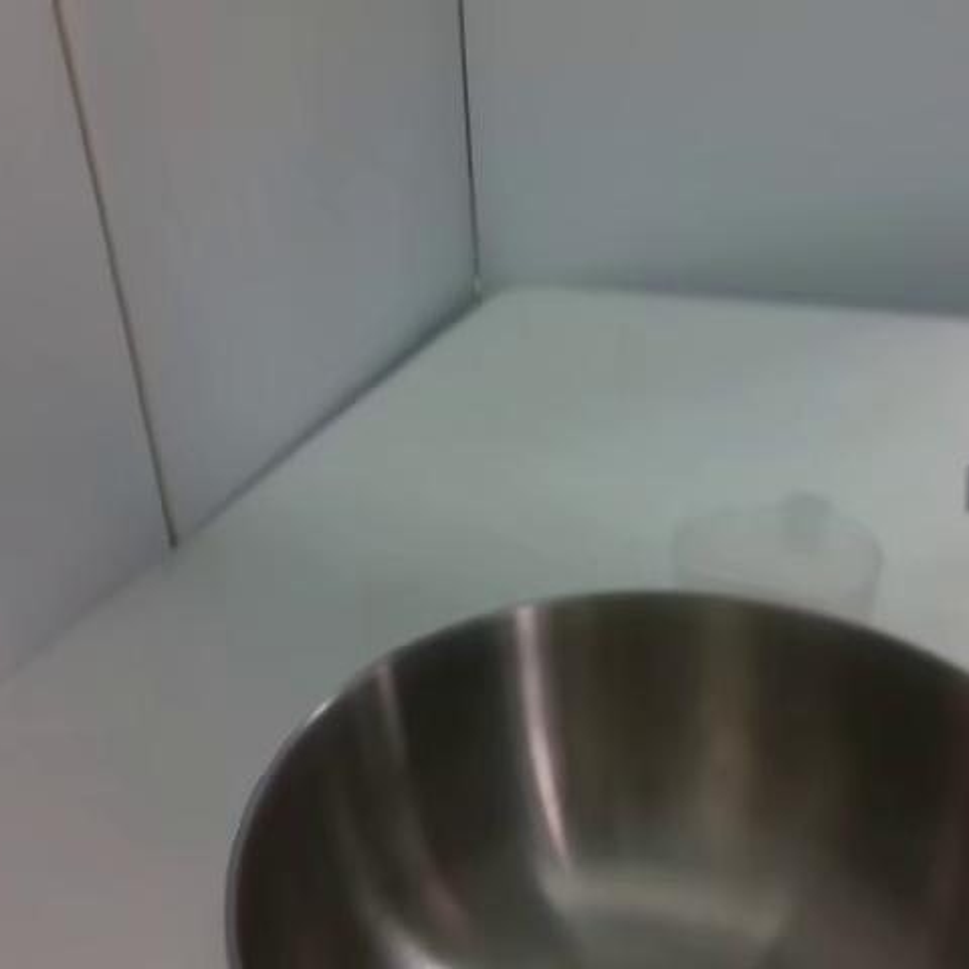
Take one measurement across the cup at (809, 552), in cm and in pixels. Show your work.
True size ≈ 8.7 cm
Endpoints: (679, 528), (881, 566)
Size in the image = sqrt((881 - 679)^2 + (566 - 528)^2) = 206 px
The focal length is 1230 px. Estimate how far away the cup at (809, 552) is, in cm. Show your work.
Distance = focal length * true size / size in the image = 1230 * 8.7 / 206 = 51.9 cm
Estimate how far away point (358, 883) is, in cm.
35.6
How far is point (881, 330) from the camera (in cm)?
72.6
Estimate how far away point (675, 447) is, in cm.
63.4
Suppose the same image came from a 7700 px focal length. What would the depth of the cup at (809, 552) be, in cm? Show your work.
Distance = focal length * true size / size in the image = 7700 * 8.7 / 206 = 325.2 cm
